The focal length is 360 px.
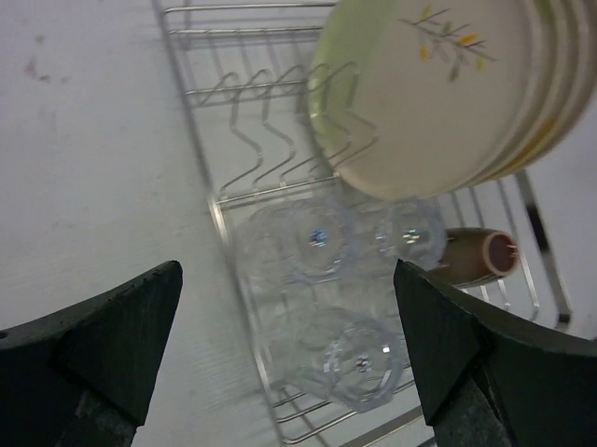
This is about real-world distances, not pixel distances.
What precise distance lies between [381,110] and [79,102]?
27.7 cm

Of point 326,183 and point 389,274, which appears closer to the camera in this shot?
point 389,274

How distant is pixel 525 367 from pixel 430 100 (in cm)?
28.2

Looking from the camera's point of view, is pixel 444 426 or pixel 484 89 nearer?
pixel 444 426

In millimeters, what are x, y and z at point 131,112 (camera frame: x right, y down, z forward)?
(-164, -109, 342)

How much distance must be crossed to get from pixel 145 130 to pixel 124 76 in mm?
56

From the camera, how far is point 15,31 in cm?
31.9

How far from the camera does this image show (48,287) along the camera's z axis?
300 mm

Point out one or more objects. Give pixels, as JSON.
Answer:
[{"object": "glasses", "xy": [316, 237]}]

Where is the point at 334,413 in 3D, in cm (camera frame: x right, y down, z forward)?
(3.1, 19.2, 37.1)

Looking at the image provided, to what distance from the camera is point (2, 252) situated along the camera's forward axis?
292mm

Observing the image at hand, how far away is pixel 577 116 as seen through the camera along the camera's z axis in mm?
298

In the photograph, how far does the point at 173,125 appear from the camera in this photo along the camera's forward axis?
0.354 m

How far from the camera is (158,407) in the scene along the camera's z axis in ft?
1.034

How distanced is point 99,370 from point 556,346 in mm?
101

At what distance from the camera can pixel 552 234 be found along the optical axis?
0.522 m

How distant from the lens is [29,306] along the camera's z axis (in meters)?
0.293

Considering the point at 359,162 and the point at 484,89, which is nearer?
the point at 484,89
